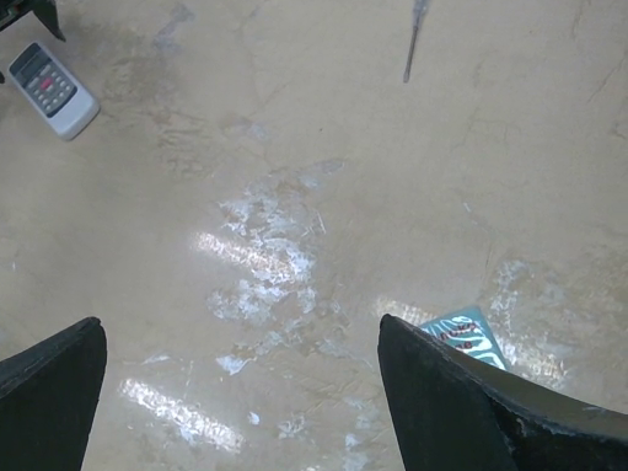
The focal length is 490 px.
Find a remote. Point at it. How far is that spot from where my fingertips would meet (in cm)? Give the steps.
Where the fingertips would meet: at (240, 327), depth ≈ 14.9 cm
Remote: at (51, 86), depth ≈ 51.4 cm
Forward = object depth - fingertip depth = 51.4 - 14.9 = 36.5 cm
Right of the fingertips ≈ -20.6 cm
Down from the fingertips ≈ -21.4 cm
Straight-line distance = √(forward² + right² + down²) = √(36.5² + (-20.6)² + (-21.4)²) = 47.1 cm
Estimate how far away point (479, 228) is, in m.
0.371
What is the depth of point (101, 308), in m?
0.454
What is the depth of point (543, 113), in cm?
37.7
